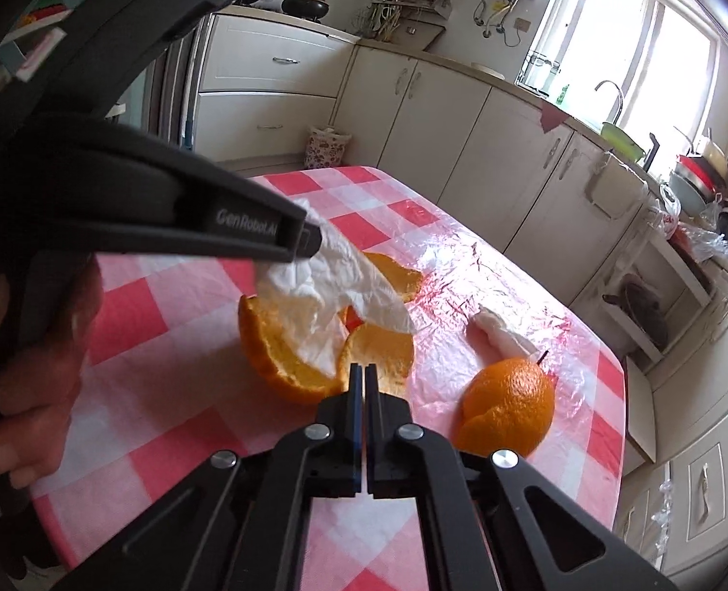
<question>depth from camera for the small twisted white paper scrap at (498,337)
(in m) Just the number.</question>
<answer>0.234</answer>
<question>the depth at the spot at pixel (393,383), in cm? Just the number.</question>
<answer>17.3</answer>
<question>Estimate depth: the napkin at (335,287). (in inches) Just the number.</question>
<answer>6.4</answer>
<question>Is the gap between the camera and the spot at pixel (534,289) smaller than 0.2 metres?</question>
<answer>no</answer>
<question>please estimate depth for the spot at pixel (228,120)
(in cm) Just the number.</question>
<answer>100.3</answer>
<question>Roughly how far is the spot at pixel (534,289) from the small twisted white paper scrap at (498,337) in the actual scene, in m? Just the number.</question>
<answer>0.158</answer>
